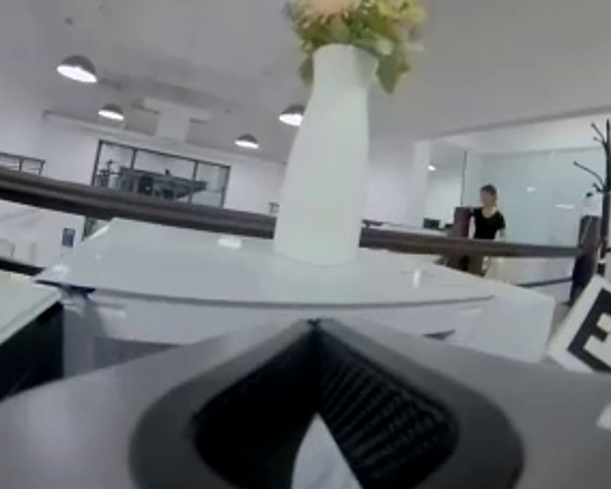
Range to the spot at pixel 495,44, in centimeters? 265 cm.
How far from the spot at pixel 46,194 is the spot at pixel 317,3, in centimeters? 73 cm.
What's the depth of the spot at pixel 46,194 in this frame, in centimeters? 64 cm.
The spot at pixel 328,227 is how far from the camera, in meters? 0.33 m.
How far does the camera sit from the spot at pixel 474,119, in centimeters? 299 cm.
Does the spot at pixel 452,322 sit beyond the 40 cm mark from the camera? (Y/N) N.
